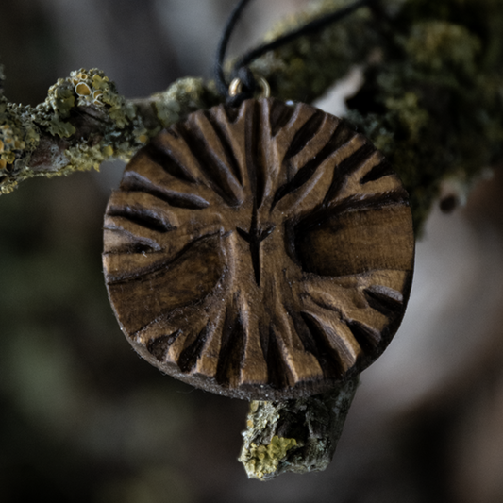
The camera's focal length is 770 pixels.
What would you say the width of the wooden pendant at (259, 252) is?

Roughly 3.9 centimetres.

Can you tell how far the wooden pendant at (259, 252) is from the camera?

Estimated at 9.7 centimetres.

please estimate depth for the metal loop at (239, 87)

It's 10.9 centimetres away.

